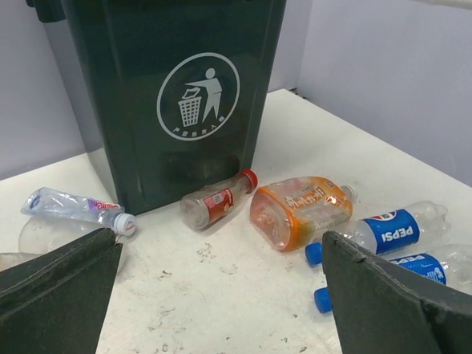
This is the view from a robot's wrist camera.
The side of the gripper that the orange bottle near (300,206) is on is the right.
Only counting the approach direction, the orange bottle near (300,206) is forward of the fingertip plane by 25 centimeters.
